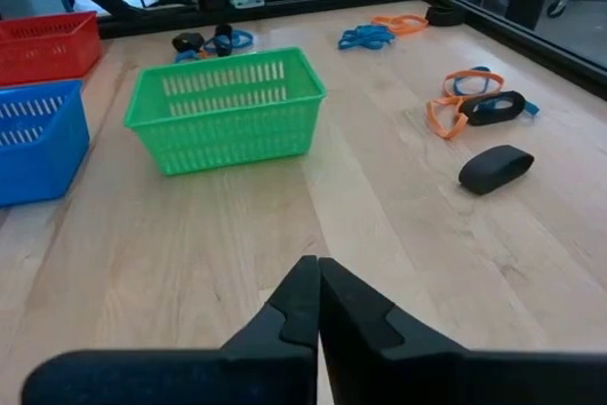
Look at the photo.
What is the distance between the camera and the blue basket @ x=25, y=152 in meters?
0.257

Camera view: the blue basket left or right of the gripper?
left

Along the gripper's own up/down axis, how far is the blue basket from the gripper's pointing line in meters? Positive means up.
0.002

